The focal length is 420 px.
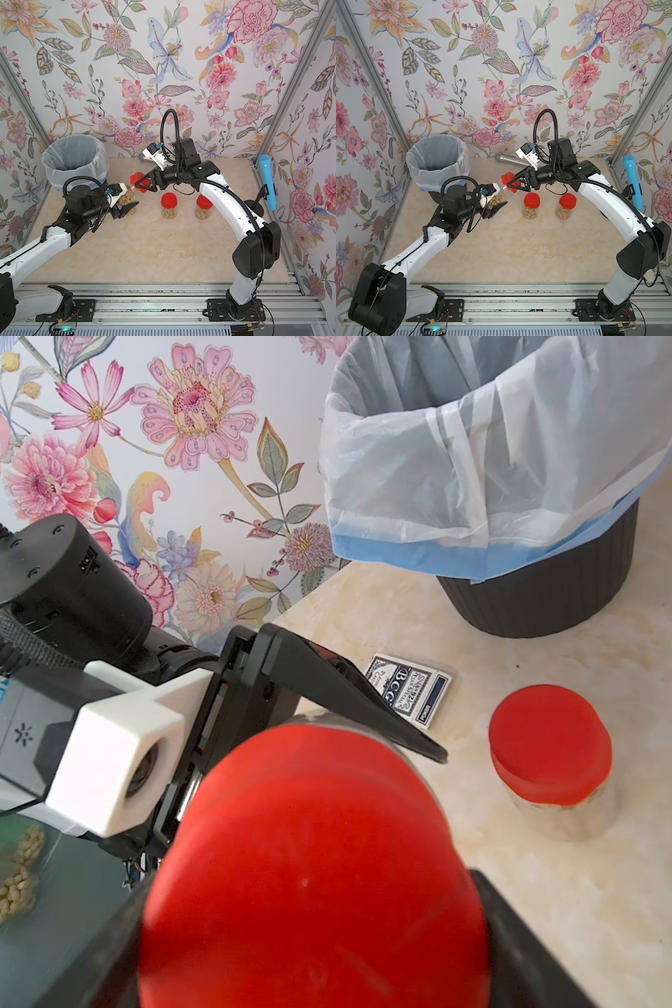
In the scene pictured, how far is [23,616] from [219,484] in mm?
500

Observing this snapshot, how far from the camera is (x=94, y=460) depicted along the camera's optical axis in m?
0.53

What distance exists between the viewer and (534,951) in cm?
6.8

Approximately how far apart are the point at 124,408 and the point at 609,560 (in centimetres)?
56.7

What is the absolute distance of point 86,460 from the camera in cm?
53.0

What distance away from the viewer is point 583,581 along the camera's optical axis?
1.286 feet

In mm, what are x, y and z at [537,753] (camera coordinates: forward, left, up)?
(276, -127, -48)

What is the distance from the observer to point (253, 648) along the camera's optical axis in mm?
182

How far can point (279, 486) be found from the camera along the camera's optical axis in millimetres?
635

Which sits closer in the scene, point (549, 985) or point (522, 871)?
point (549, 985)

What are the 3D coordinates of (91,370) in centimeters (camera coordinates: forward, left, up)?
(47.3, 29.2, 33.4)

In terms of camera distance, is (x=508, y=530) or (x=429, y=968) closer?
(x=429, y=968)

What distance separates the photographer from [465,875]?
0.08m

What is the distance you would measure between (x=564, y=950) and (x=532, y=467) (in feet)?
1.05

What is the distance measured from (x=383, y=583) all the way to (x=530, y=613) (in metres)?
0.24

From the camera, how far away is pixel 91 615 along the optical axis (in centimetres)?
18.4

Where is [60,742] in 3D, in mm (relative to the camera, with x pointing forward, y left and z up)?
(108, 74, -17)

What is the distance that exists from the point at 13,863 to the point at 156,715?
774 millimetres

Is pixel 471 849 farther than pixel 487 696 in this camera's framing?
No

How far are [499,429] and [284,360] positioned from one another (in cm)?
40.3

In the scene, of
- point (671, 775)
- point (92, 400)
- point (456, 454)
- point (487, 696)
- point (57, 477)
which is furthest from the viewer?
point (57, 477)

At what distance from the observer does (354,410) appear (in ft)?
1.20

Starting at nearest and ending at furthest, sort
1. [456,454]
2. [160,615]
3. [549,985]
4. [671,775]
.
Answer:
[549,985]
[456,454]
[671,775]
[160,615]
